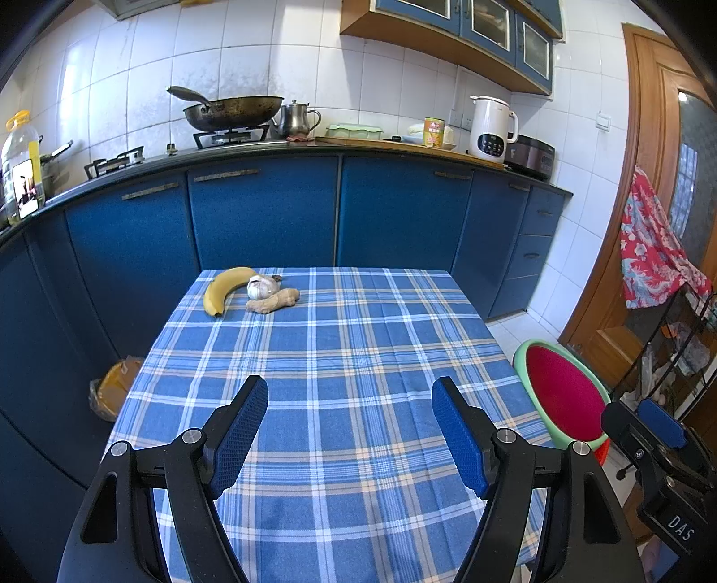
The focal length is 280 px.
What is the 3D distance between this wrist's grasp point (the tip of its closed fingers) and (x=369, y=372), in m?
0.228

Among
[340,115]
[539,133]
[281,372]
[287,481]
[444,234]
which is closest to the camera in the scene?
[287,481]

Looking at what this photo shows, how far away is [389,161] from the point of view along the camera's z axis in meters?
0.673

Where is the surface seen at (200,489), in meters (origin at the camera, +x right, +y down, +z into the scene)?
(-0.038, 0.046, 0.050)

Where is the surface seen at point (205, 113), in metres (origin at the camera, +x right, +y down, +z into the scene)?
(-0.405, -0.530, 0.542)

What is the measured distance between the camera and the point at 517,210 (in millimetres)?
963

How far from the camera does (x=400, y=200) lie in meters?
0.756

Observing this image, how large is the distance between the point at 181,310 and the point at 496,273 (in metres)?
1.211

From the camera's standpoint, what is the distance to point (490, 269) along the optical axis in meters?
1.102

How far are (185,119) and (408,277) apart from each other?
1.028 metres

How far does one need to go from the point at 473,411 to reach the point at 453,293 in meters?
0.476

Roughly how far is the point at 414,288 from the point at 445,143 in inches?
30.88

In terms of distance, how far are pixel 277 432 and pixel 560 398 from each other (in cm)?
56.4

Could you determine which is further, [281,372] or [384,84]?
[384,84]

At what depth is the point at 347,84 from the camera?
898 mm

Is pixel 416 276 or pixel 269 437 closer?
pixel 269 437

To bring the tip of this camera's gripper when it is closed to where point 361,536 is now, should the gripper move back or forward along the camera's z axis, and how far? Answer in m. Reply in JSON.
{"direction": "forward", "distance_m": 0.052}

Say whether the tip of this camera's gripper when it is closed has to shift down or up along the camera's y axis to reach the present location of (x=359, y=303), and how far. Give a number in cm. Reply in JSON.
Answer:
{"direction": "up", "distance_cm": 3.9}

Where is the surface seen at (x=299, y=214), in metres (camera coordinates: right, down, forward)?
(-0.135, -0.235, 0.674)

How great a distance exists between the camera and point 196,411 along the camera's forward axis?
275 mm

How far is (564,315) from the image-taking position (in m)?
1.225

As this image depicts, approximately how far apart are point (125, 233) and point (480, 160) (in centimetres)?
106.9

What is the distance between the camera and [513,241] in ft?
3.481

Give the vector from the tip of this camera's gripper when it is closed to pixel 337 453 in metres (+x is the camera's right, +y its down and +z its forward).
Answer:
(-0.015, 0.117, 0.126)

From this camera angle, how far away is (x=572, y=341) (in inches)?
46.50

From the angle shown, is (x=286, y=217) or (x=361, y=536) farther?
(x=286, y=217)

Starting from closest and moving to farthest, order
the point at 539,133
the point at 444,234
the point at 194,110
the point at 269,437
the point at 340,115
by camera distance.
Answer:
the point at 269,437
the point at 194,110
the point at 444,234
the point at 340,115
the point at 539,133
